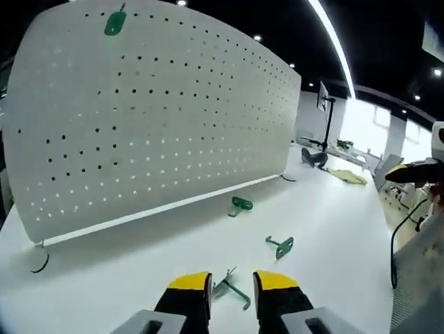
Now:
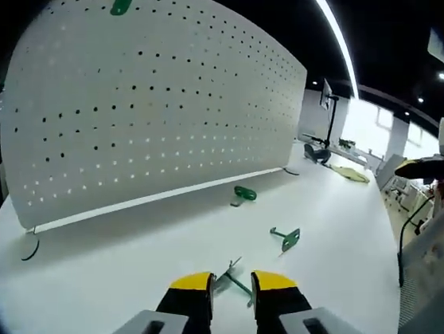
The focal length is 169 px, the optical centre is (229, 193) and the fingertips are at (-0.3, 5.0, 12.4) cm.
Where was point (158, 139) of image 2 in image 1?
[158, 156]
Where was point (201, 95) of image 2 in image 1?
[197, 111]
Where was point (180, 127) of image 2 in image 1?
[178, 144]
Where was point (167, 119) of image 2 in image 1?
[165, 137]
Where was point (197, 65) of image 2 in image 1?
[192, 83]
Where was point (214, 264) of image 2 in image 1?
[212, 269]
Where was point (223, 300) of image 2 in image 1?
[221, 304]
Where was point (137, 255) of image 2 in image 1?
[142, 266]
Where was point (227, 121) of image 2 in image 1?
[223, 134]
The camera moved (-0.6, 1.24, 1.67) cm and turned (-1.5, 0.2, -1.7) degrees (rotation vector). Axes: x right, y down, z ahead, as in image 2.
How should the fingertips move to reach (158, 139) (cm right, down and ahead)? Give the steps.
In image 1: (158, 156)
Lens distortion: too large to triangulate
Depth ~ 22.6 cm
Right of the camera ~ -10.5 cm
Down from the camera ~ -8.1 cm
From the fingertips = (right, down, depth) - fingertips = (-10.5, -8.1, 22.6) - (-0.3, 5.0, 12.4) = (-10.2, -13.1, 10.2) cm
Is that point where the fingertips would close? no
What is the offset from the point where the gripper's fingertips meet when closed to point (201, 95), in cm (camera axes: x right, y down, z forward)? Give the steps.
In image 1: (197, 111)
Lens distortion: too large to triangulate
Depth ~ 23.8 cm
Right of the camera ~ -4.5 cm
Down from the camera ~ -16.0 cm
From the fingertips = (right, down, depth) - fingertips = (-4.5, -16.0, 23.8) - (-0.3, 5.0, 12.4) = (-4.2, -21.0, 11.4) cm
Is that point where the fingertips would close? no
